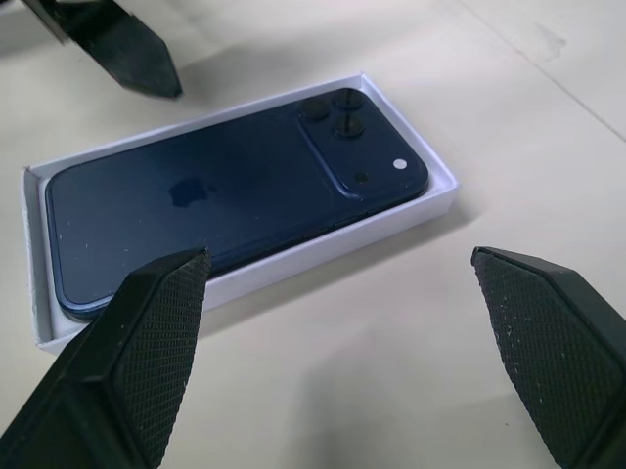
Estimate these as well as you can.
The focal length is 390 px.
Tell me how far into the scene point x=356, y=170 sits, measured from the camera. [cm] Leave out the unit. 18.8
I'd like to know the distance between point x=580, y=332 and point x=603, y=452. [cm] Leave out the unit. 1.9
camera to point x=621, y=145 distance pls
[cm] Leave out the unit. 23.3
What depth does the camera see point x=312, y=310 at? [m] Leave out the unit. 0.173
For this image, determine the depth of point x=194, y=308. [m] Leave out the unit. 0.088
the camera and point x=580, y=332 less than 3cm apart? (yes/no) no
